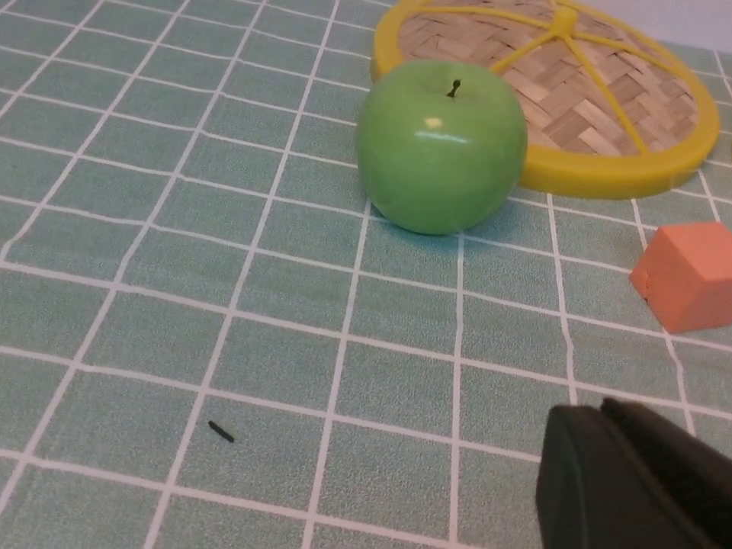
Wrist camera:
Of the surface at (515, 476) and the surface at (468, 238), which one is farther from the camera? The surface at (468, 238), it's more distant.
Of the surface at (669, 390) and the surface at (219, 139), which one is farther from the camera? The surface at (219, 139), it's more distant.
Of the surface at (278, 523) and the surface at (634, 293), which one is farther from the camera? The surface at (634, 293), it's more distant.
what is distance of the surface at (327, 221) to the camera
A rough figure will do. I'd say 0.33 m.
